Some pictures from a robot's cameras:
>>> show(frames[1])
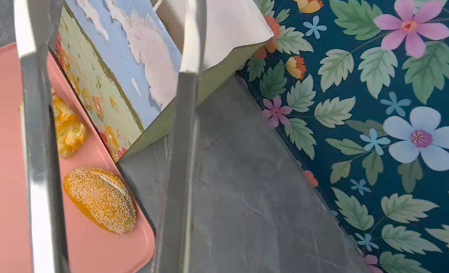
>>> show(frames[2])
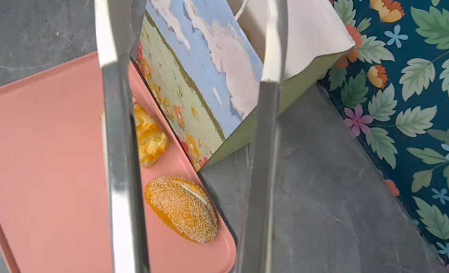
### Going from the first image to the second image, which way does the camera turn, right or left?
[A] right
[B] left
[B] left

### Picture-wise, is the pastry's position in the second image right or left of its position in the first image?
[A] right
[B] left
[A] right

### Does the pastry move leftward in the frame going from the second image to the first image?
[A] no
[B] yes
[B] yes

